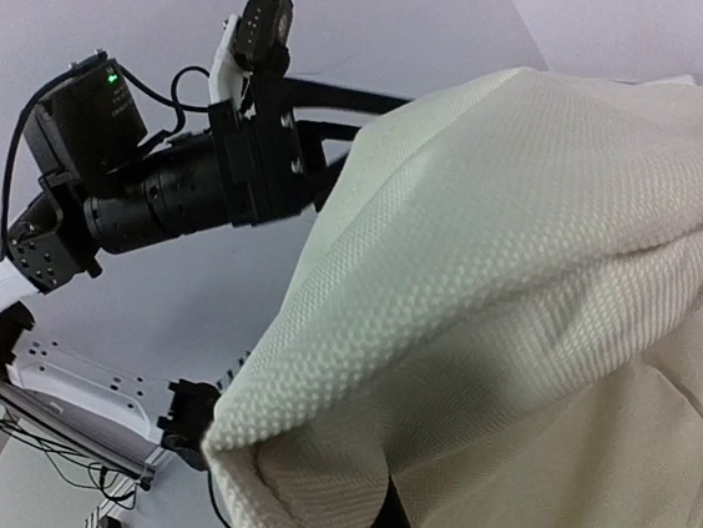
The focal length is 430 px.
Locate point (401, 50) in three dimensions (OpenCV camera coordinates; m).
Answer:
(0.076, -0.325, 0.598)

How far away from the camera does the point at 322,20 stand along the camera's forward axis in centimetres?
53.8

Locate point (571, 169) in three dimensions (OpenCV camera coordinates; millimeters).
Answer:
(37, -16, 64)

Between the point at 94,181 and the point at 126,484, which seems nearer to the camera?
the point at 94,181

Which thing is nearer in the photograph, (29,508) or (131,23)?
(131,23)

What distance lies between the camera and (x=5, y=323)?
1.182 feet

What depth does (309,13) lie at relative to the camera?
1.734 feet

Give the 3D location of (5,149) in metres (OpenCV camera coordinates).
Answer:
(-0.456, -0.153, 0.426)

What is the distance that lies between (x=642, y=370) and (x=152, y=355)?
2.060 feet

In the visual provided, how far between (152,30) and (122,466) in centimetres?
68.2

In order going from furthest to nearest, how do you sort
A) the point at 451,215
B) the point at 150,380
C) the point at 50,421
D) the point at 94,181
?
the point at 50,421
the point at 150,380
the point at 94,181
the point at 451,215

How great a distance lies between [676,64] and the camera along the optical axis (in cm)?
45.0

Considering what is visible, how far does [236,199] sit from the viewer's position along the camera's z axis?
20.3cm

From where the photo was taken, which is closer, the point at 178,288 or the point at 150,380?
the point at 150,380

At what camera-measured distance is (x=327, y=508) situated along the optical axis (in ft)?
0.206

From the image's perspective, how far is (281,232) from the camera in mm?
618

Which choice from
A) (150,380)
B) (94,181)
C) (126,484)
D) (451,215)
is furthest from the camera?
(126,484)

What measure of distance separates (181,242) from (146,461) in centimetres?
40.9

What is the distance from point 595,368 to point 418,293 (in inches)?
1.59

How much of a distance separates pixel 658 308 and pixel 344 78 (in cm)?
59.1

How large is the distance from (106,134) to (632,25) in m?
0.662

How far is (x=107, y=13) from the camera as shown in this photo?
42.4cm

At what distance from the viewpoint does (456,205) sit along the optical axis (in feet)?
0.210
